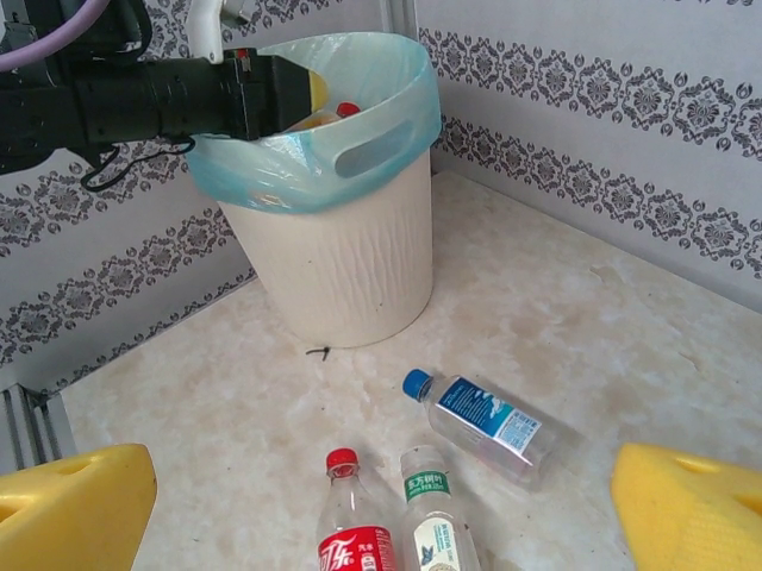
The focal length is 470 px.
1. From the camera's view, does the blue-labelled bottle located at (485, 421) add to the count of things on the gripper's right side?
Yes
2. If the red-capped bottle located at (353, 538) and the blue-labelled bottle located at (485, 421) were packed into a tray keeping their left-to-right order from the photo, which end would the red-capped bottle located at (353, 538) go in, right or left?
Left
